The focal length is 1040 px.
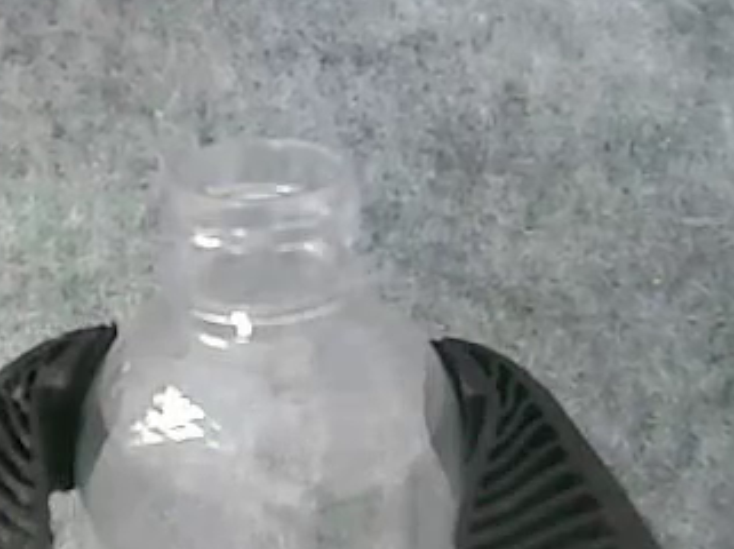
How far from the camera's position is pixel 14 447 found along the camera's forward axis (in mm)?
111

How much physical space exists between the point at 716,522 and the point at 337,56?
10.3 cm

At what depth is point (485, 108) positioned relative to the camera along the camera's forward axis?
0.615ft

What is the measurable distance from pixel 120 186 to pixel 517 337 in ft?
0.250

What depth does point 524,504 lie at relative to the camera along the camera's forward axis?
0.104 metres

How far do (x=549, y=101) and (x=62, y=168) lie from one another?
0.089 meters

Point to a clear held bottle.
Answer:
[261, 438]

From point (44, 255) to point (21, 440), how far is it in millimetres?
80

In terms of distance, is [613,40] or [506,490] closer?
[506,490]

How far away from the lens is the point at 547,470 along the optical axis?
10.9cm

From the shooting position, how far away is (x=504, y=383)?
0.126 m

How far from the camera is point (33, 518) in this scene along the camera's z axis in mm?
102

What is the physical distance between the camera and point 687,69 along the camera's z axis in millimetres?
188

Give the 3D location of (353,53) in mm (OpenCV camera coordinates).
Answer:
(-2, -40, 188)

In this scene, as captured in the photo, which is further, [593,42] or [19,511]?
[593,42]

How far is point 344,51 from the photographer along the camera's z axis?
18.7 centimetres

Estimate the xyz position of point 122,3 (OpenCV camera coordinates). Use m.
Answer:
(-0.045, -0.050, 0.187)
